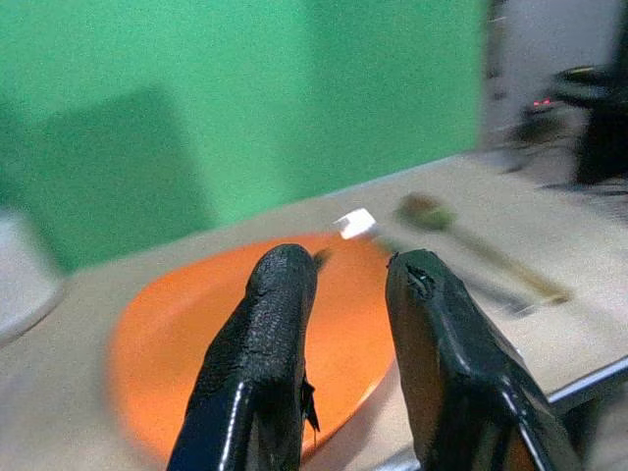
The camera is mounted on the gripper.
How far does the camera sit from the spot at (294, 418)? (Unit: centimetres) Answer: Roughly 6.8 centimetres from the viewpoint.
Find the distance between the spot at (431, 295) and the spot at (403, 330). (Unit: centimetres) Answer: It comes to 1.5 centimetres.
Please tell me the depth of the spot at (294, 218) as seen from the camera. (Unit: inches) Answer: Its depth is about 19.3 inches.
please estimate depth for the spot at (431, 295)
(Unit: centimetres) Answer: Looks like 7.3 centimetres.
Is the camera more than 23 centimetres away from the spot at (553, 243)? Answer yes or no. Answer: Yes.
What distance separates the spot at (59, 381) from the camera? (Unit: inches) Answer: It's roughly 12.4 inches from the lens.
